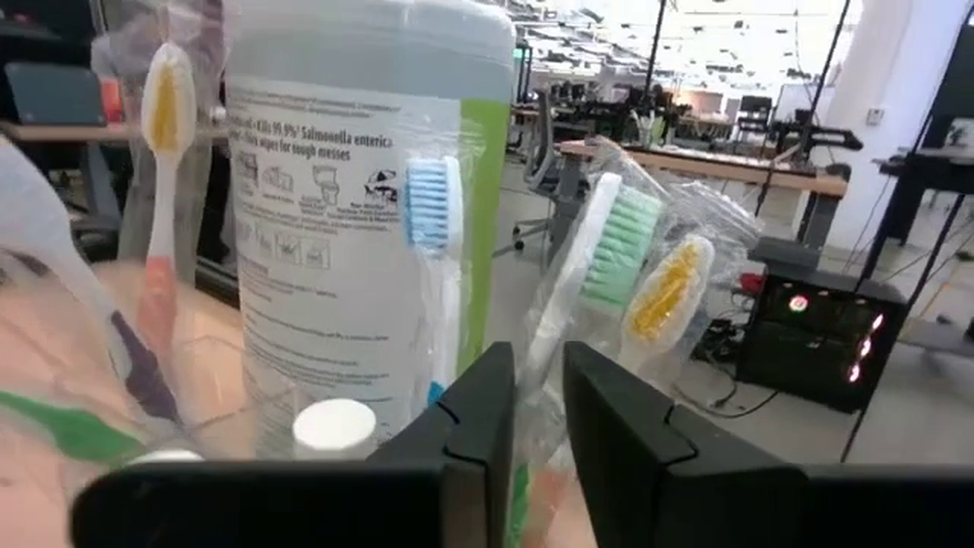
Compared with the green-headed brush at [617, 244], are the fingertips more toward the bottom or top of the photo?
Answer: bottom
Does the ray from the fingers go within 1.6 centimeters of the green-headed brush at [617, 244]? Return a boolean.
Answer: false
